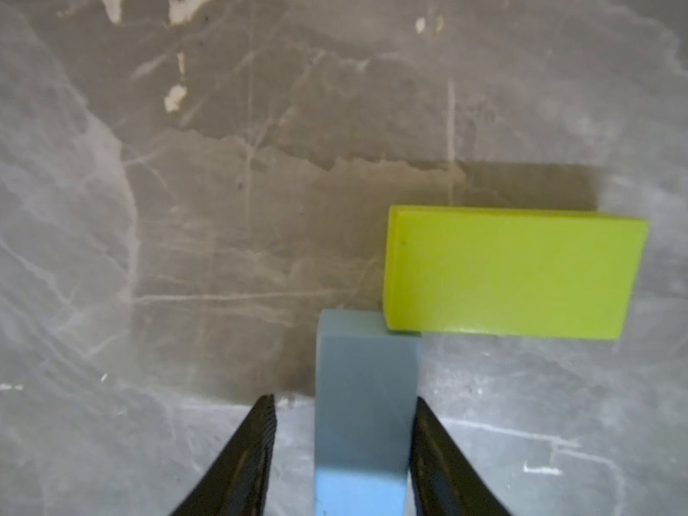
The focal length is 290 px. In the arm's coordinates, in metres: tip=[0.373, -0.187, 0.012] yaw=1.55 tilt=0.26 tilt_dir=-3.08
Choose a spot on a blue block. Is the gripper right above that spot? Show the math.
Blue block: pixel (368, 359)
Going straight down, the gripper lands at: (335, 413)
Offset right in the image ≈ 0.010 m
Offset up in the image ≈ 0.025 m
Image right, in the arm's axes = (cos(yaw), sin(yaw)) = (cos(1.55), sin(1.55)) = (0.021, 1.000)
Image up, in the arm's axes = (-sin(yaw), cos(yaw)) = (-1.000, 0.021)
Move = offset right · image right + offset up · image up = 0.010 · (0.021, 1.000) + 0.025 · (-1.000, 0.021) = (-0.025, 0.011) m
New position = tip + move = (0.373, -0.187) + (-0.025, 0.011) = (0.348, -0.176) m
Distance to move = √((-0.025)² + 0.011²) = 0.027 m
Lined up (within 0.02 m)? 0.027 ≥ 0.02, so no
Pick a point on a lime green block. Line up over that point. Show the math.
Lime green block: pixel (532, 273)
Going straight down, the gripper lands at: (335, 413)
Offset right in the image ≈ 0.050 m
Offset up in the image ≈ 0.048 m
Image right, in the arm's axes = (cos(yaw), sin(yaw)) = (cos(1.55), sin(1.55)) = (0.021, 1.000)
Image up, in the arm's axes = (-sin(yaw), cos(yaw)) = (-1.000, 0.021)
Move = offset right · image right + offset up · image up = 0.050 · (0.021, 1.000) + 0.048 · (-1.000, 0.021) = (-0.047, 0.051) m
New position = tip + move = (0.373, -0.187) + (-0.047, 0.051) = (0.326, -0.136) m
Distance to move = √((-0.047)² + 0.051²) = 0.069 m
Already lined up (within 0.02 m)? 0.069 ≥ 0.02, so no
